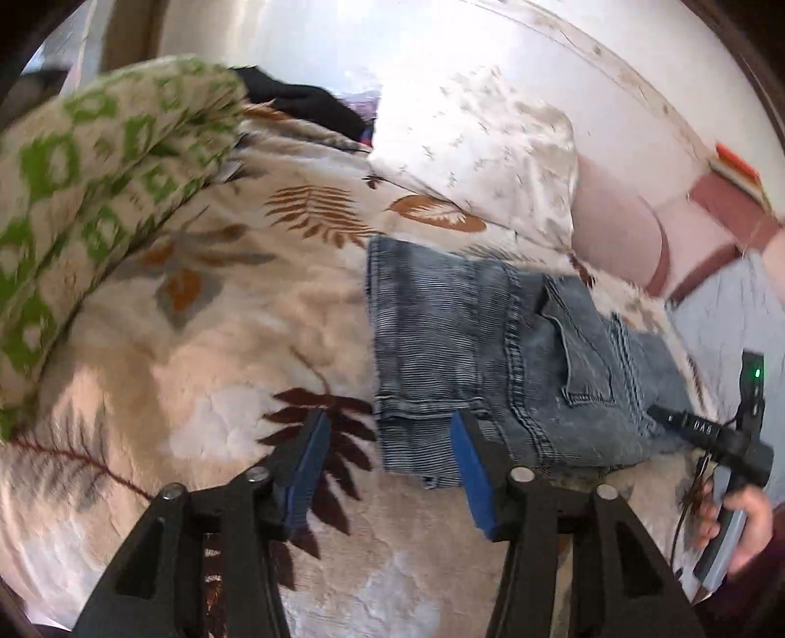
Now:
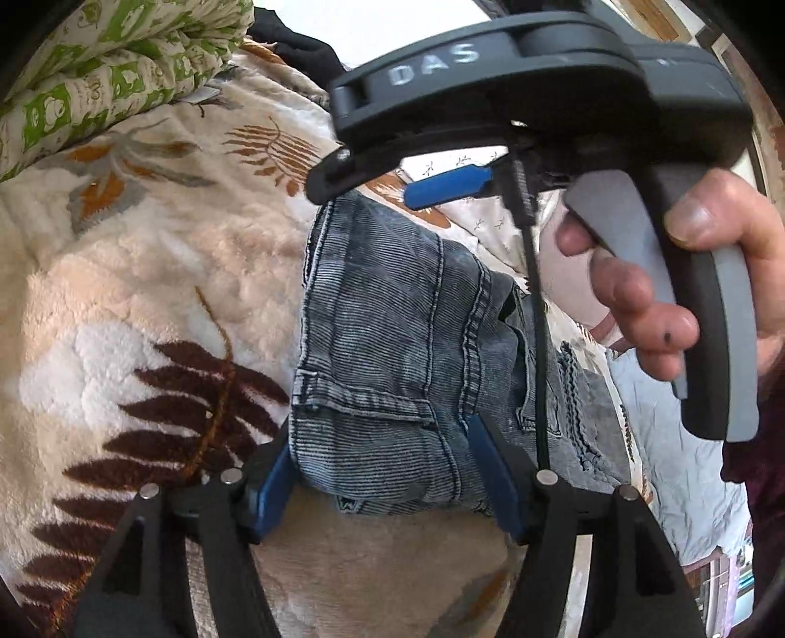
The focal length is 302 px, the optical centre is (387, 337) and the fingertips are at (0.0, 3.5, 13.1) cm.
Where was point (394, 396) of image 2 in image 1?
[448, 401]
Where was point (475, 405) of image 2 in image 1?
[522, 393]
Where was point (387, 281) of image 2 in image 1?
[432, 313]
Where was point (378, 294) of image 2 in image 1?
[426, 325]
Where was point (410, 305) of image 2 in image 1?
[454, 327]
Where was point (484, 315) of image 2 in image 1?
[519, 317]
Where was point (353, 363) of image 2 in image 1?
[417, 382]
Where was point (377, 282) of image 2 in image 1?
[424, 316]
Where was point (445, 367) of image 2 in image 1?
[492, 368]
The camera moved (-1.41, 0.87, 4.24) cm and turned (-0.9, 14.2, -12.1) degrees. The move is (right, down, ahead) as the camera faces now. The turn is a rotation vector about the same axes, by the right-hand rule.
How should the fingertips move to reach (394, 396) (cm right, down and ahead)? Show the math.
Match in image 1: (448, 401)
Lens distortion: too large to triangulate
Depth ≈ 11.9 cm
Right of the camera = (x − centre x) × depth ÷ focal length = (394 − 387) × 11.9 ÷ 302 = 0.3 cm
Down from the camera = (y − centre y) × depth ÷ focal length = (396 − 337) × 11.9 ÷ 302 = 2.3 cm
From the fingertips = (right, down, depth) − fingertips = (0.3, 2.3, 11.9) − (0.0, 3.5, 13.1) = (0.3, -1.2, -1.2) cm
Between the fingers? maybe
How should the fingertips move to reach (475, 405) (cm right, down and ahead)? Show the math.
Match in image 1: (522, 393)
Lens distortion: too large to triangulate
Depth ≈ 14.9 cm
Right of the camera ≈ 4.6 cm
Down from the camera ≈ 3.5 cm
From the fingertips = (right, down, depth) − fingertips = (4.6, 3.5, 14.9) − (0.0, 3.5, 13.1) = (4.6, 0.0, 1.8) cm
Between the fingers? no
